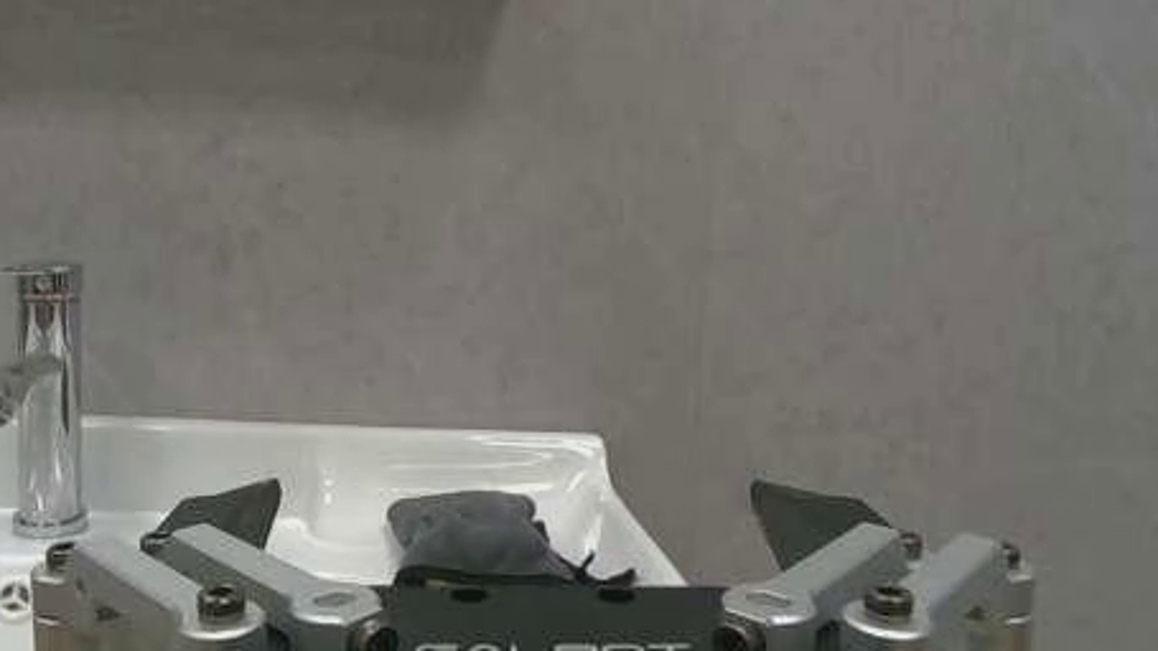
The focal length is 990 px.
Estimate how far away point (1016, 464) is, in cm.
79.7
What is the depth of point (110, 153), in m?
0.740
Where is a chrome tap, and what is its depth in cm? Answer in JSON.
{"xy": [41, 428], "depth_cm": 66.7}
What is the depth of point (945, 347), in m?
0.790
